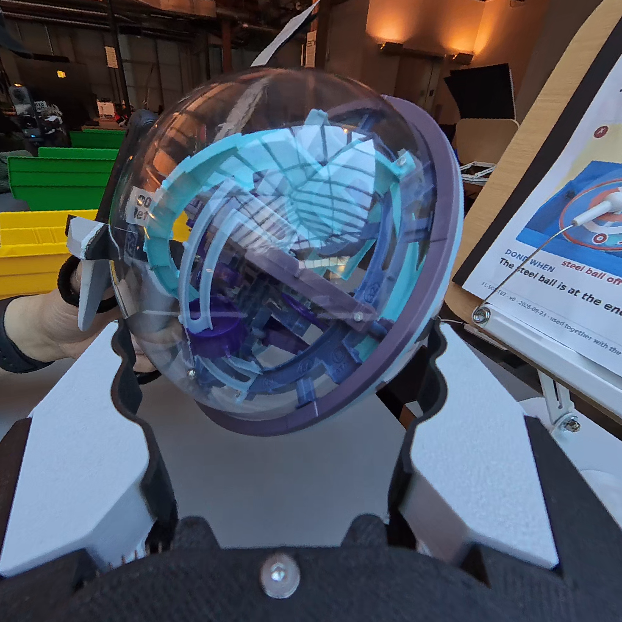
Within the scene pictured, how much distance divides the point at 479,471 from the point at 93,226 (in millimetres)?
167

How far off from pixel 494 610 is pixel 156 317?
12.2 cm

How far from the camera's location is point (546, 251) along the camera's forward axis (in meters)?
0.23

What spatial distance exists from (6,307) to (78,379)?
0.23 metres

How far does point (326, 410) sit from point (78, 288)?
169 mm

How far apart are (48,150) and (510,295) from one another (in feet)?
3.23

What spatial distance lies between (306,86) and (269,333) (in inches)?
3.56

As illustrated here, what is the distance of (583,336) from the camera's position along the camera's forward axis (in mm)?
204

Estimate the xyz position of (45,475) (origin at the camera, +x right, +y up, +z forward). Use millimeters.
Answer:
(-54, -33, 62)

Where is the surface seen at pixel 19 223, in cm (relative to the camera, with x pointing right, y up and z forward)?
(-47.1, 13.7, 52.6)

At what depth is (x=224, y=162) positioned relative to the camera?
123 millimetres

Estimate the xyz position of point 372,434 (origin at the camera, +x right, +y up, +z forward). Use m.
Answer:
(0.056, -0.119, 0.319)

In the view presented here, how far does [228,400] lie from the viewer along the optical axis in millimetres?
122

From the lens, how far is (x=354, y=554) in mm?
50

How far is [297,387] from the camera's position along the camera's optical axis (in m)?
0.12

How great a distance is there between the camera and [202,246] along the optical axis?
12.0cm

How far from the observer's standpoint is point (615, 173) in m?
0.22

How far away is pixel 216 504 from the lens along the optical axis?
9.55 inches
